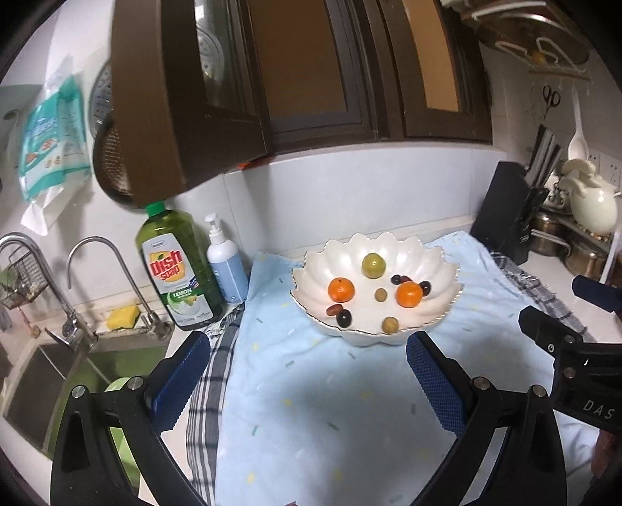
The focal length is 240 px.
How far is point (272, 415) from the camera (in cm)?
25.3
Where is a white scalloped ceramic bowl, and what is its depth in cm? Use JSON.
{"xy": [407, 257], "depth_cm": 45.4}
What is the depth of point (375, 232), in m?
0.523
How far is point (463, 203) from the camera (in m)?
0.528
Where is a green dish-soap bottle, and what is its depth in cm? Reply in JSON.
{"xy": [178, 267], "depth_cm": 35.4}
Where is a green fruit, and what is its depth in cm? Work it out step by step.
Position in the image: (374, 266)
Edge pixels: (373, 253), (373, 278)
Span in pixels = 278 - 253 = 25 px
Physical span ~ 5.0 cm
Distance from the camera = focal length * physical span / span in pixels = 240 * 5.0 / 25 = 48.0 cm
